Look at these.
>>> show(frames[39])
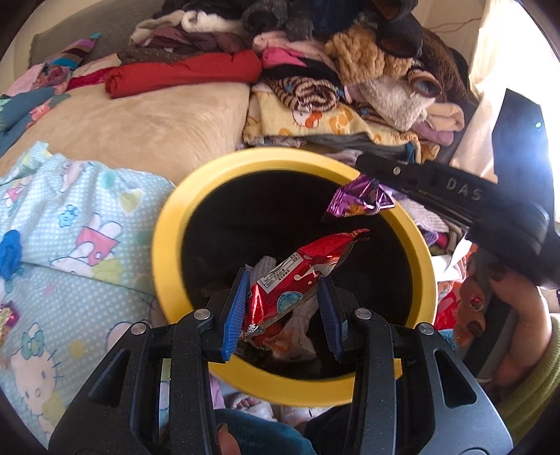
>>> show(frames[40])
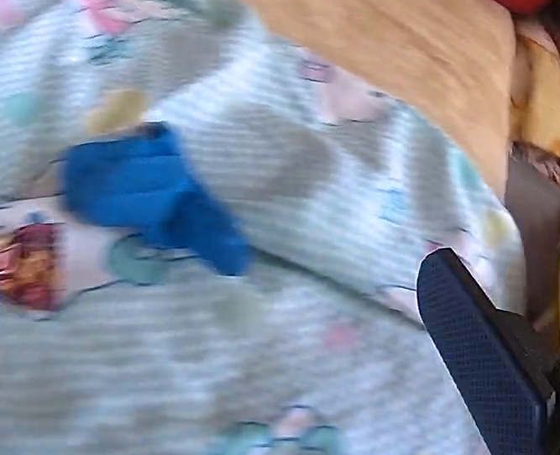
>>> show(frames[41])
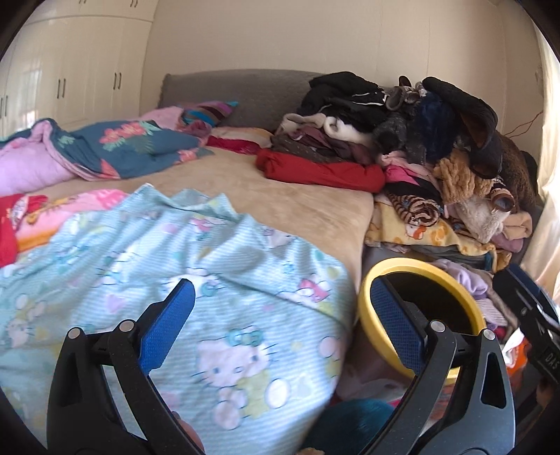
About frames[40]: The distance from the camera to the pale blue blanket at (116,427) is 16 cm.
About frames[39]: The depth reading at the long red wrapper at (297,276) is 11 cm.
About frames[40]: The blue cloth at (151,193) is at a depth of 19 cm.
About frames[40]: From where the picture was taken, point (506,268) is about 29 cm away.
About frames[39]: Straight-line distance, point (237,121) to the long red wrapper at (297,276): 57 cm.
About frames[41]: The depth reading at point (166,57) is 173 cm.
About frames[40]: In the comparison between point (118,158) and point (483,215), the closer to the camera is point (118,158).
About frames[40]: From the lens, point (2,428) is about 14 cm away.
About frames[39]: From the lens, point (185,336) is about 6 cm away.
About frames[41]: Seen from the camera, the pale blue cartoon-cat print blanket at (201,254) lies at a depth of 36 cm.
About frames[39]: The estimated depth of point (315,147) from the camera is 74 cm.
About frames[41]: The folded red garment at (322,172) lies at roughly 81 cm from the camera.
